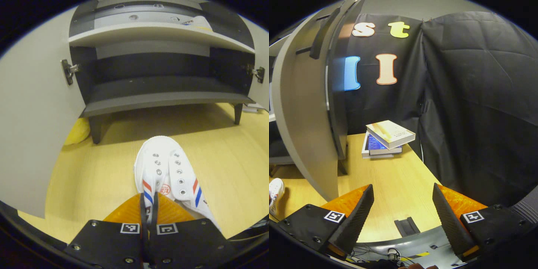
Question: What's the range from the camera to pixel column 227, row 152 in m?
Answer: The camera is 0.21 m from pixel column 227, row 152.

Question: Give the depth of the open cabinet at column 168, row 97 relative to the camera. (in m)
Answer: The depth is 0.19 m.

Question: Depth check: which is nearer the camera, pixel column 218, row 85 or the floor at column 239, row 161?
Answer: The floor at column 239, row 161 is closer.

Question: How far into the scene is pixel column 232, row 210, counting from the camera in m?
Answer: I'd say 0.11 m.

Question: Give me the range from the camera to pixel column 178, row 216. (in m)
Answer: About 0.07 m from the camera.

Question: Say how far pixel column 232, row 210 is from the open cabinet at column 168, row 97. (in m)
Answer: 0.27 m

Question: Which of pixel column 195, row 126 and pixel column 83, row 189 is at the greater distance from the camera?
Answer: Pixel column 195, row 126 lies farther out.

